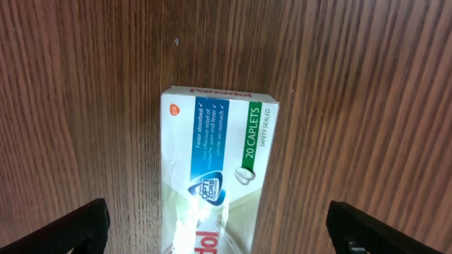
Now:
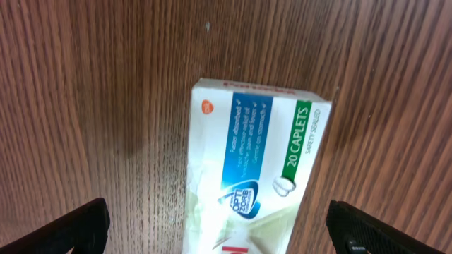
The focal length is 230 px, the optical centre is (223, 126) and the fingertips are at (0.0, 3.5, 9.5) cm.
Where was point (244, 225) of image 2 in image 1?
[213, 211]
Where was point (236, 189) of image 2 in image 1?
[203, 179]
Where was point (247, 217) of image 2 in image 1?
[215, 204]
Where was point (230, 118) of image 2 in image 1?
[194, 119]
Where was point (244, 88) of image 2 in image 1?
[207, 93]
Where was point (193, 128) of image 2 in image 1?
[164, 127]
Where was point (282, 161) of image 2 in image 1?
[241, 154]
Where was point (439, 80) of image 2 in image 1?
[378, 81]
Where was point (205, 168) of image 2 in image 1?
[176, 162]
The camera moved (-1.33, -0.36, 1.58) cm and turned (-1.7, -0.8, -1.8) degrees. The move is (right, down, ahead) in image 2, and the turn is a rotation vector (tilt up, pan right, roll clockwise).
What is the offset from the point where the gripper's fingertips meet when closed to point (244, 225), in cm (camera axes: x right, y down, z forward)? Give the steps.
Same point in image 1: (213, 211)
Lens distortion: small
Corrected for the turn = (213, 211) rotated by (1.7, 0.8, 1.8) degrees = (214, 203)
Shift in x = 214 − 244 = -30 px
Pixels from centre = 214 − 223 = -9 px
Depth = (focal length × move right − pixels from centre × move ahead) ÷ shift = (230 × (-1.33) − (-9) × 1.58) ÷ (-30) = (-305.9 − (-14.22)) ÷ (-30) = -291.68 ÷ (-30) = 9.7 cm
Right of the camera = (x − centre x) × depth ÷ focal length = (244 − 223) × 9.7 ÷ 230 = 0.9 cm
Down from the camera = (y − centre y) × depth ÷ focal length = (225 − 126) × 9.7 ÷ 230 = 4.2 cm
Offset = (right, down, depth) − fingertips = (0.9, 4.2, 9.7) − (0.0, 3.5, 9.5) = (0.9, 0.7, 0.2) cm
Would closing now pinch that exact spot? yes
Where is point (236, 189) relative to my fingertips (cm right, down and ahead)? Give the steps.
Same point in image 1: (203, 179)
Lens distortion: small
Corrected for the turn = (203, 179) rotated by (1.7, 0.8, 1.8) degrees = (205, 171)
Shift in x = 205 − 236 = -31 px
Pixels from centre = 205 − 223 = -18 px
Depth = (focal length × move right − pixels from centre × move ahead) ÷ shift = (230 × (-1.33) − (-18) × 1.58) ÷ (-31) = (-305.9 − (-28.44)) ÷ (-31) = -277.46 ÷ (-31) = 9.0 cm
Right of the camera = (x − centre x) × depth ÷ focal length = (236 − 223) × 9.0 ÷ 230 = 0.5 cm
Down from the camera = (y − centre y) × depth ÷ focal length = (189 − 126) × 9.0 ÷ 230 = 2.5 cm
Offset = (right, down, depth) − fingertips = (0.5, 2.5, 9.0) − (0.0, 3.5, 9.5) = (0.5, -1.0, -0.5) cm
Would closing now pinch that exact spot? maybe
